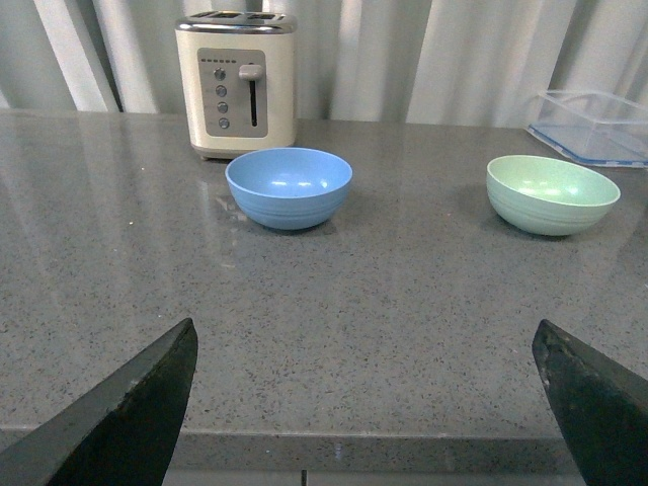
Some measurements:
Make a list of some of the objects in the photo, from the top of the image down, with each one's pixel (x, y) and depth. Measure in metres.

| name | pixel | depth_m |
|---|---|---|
| cream toaster | [238, 69] | 0.509 |
| clear plastic container | [593, 128] | 0.618 |
| blue bowl | [291, 187] | 0.490 |
| light green bowl | [550, 196] | 0.487 |

